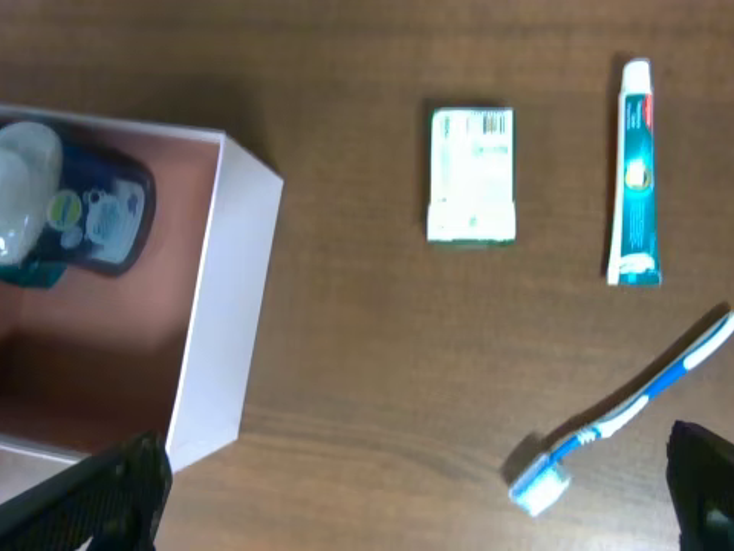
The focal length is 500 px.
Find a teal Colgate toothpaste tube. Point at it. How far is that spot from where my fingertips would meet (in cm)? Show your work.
Where the fingertips would meet: pixel (404, 456), depth ≈ 9.5 cm
Teal Colgate toothpaste tube: pixel (632, 268), depth ≈ 32.5 cm
Forward = object depth - fingertip depth = 32.5 - 9.5 = 23.0 cm
Right of the fingertips ≈ 14.9 cm
Down from the fingertips ≈ -3.8 cm
Distance = √(forward² + right² + down²) = √(23.0² + 14.9² + (-3.8)²) = 27.7 cm
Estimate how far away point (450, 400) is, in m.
0.34
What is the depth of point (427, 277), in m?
0.35
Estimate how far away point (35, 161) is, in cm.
27.0
